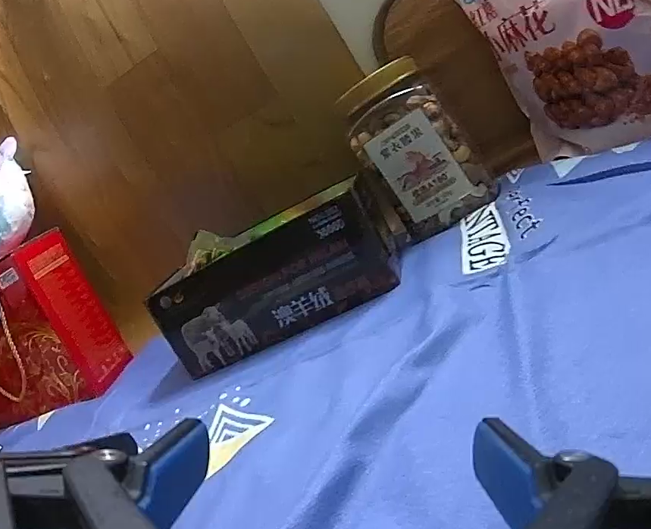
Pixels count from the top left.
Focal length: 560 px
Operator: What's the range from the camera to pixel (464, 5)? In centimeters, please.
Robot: 50.4 cm
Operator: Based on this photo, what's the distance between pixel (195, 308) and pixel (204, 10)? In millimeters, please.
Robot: 330 mm
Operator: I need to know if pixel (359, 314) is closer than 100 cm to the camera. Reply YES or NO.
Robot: YES
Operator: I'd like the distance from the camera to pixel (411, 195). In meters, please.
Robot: 0.506 m
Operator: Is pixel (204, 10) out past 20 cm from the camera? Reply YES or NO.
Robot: YES
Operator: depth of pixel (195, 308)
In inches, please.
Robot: 18.3 in
